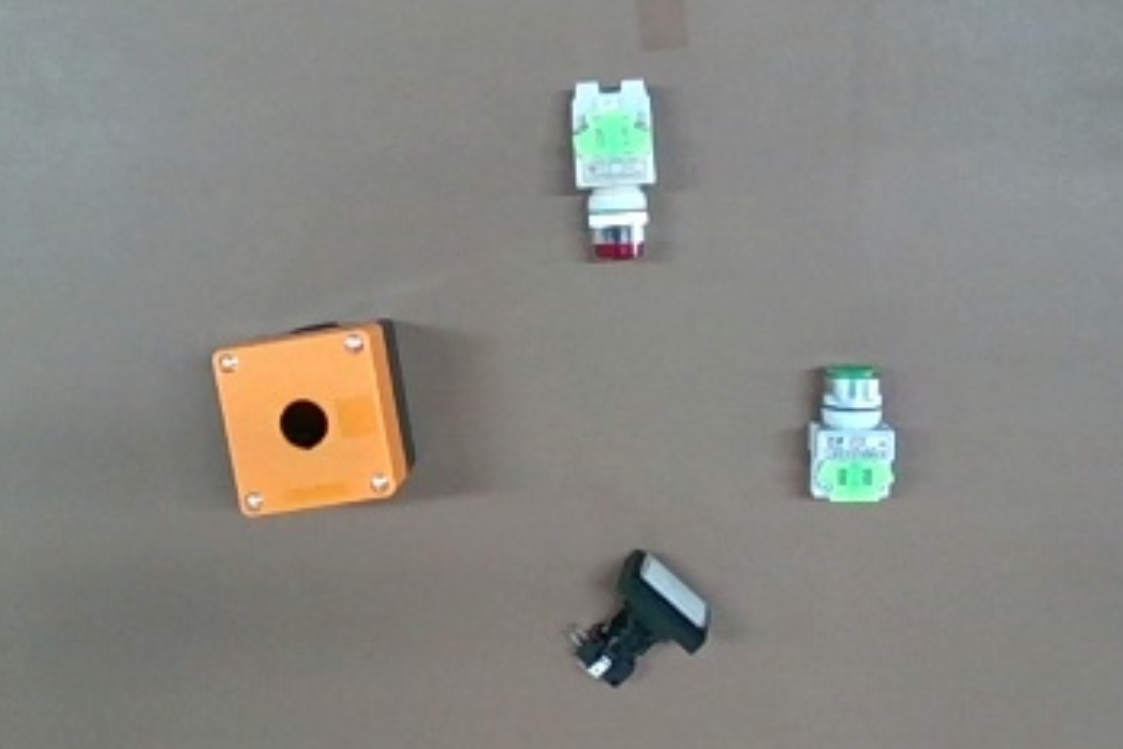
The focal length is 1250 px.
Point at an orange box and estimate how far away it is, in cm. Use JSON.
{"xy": [316, 397], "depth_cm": 56.1}
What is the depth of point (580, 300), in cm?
61.4
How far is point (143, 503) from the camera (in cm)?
62.6
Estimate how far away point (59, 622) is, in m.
0.634
